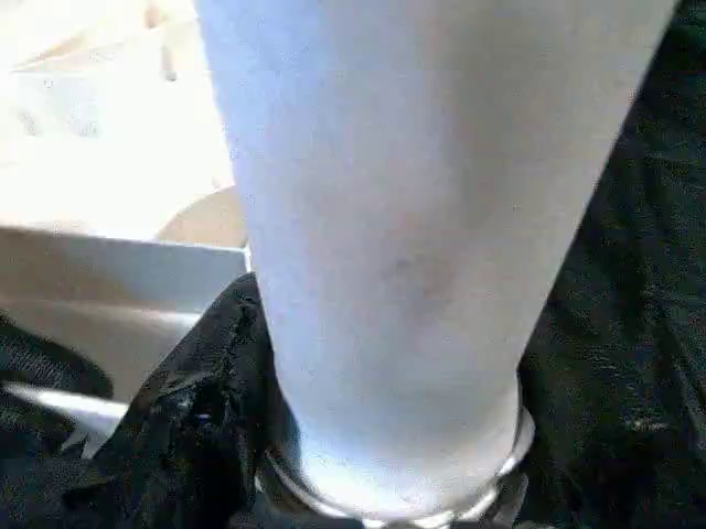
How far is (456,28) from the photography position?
0.113 ft

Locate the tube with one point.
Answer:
(408, 220)
